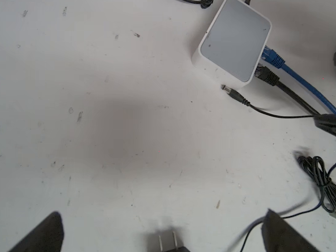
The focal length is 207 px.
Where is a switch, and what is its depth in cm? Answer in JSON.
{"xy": [234, 39], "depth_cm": 24.4}
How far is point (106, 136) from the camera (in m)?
0.202
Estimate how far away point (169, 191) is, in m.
0.199
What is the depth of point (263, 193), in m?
0.217
